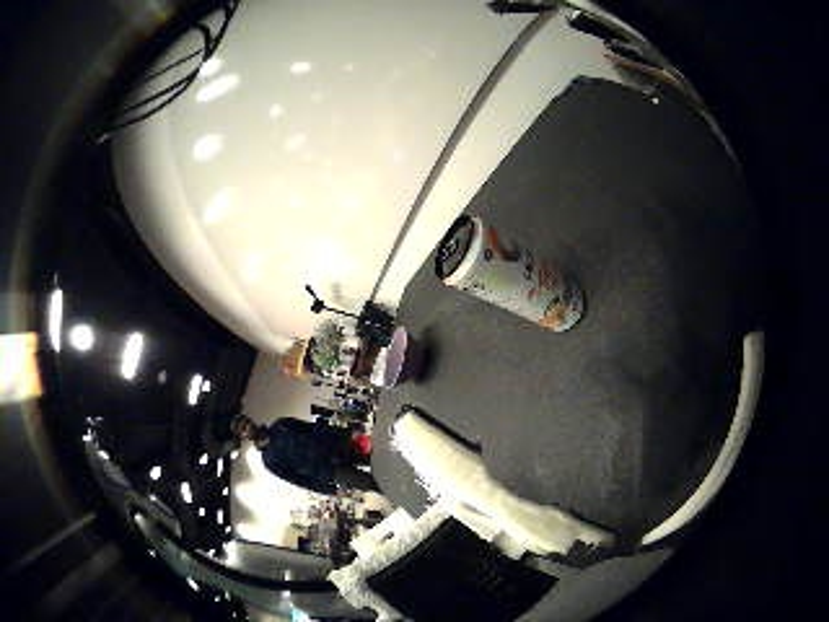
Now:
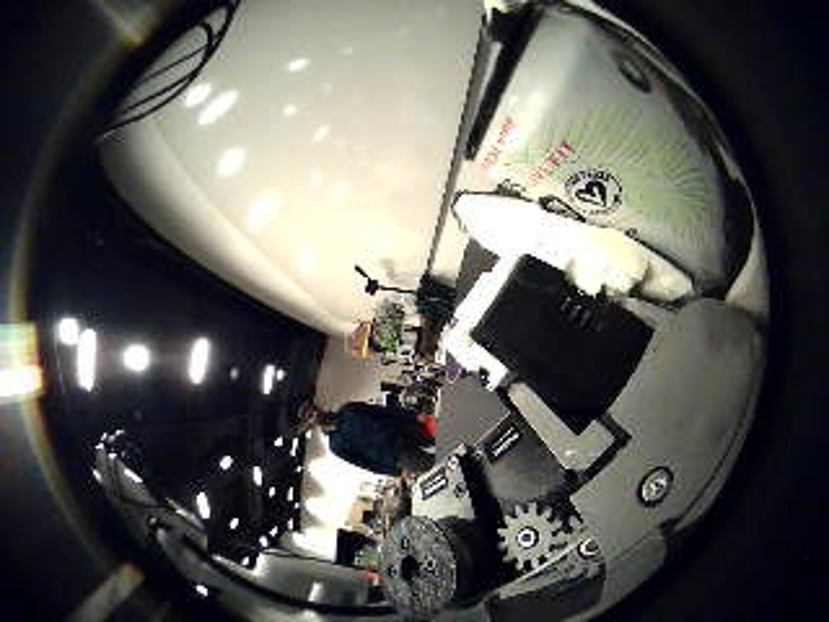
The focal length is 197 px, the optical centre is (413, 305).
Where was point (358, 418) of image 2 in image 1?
[292, 434]
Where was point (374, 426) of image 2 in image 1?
[308, 442]
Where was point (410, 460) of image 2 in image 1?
[345, 477]
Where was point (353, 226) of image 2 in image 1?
[312, 249]
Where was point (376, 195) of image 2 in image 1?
[340, 228]
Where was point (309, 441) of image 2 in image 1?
[234, 463]
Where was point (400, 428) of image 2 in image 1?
[334, 446]
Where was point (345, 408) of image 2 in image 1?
[279, 422]
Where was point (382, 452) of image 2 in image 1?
[317, 468]
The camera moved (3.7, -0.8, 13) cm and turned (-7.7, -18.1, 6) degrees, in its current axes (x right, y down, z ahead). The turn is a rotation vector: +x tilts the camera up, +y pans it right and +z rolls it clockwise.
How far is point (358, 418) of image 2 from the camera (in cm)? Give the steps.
Same point in image 1: (292, 434)
Lens distortion: too large to triangulate
Depth ≈ 139.0 cm
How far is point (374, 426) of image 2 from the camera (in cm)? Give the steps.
Same point in image 1: (308, 442)
Lens distortion: too large to triangulate
Depth ≈ 135.7 cm
